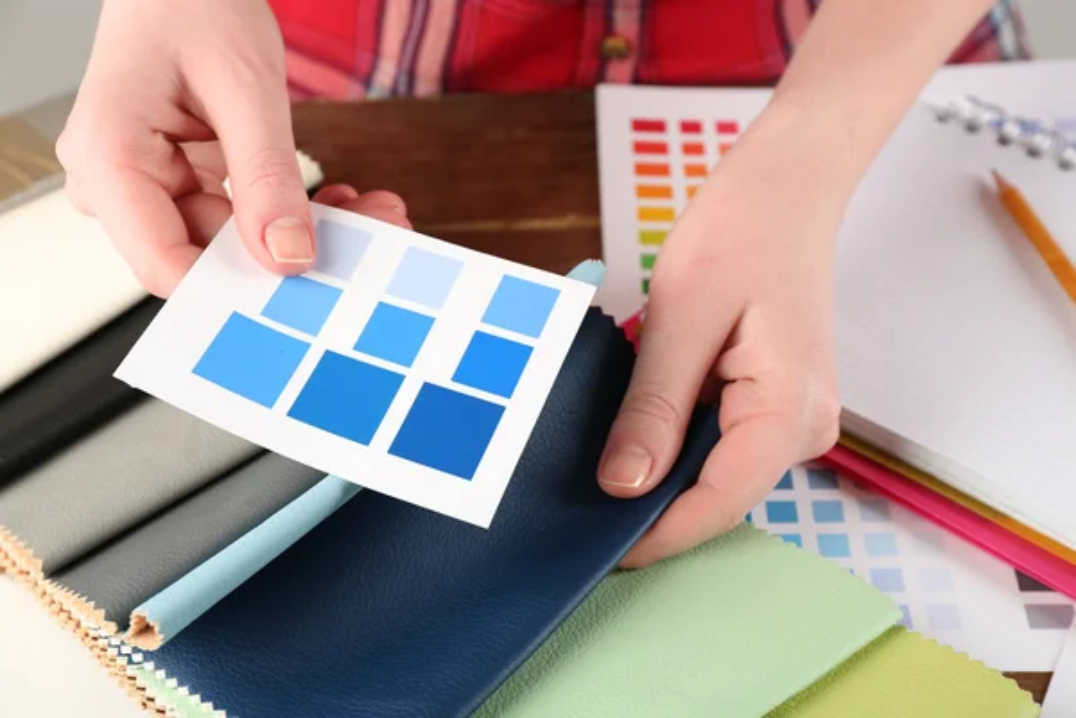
Less than 1 metre from the camera: is that where the gray fabric sample @ (185, 535) is? (yes/no) Yes.
Less than 0.3 metres from the camera: is that where the color palette card @ (368, 359) is? (yes/no) No.
Less than 1 metre from the camera: is that where the surface at (711, 216) is? (yes/no) Yes.
Less than 2 metres from the camera: is that where the surface at (124, 119) is? (yes/no) Yes.
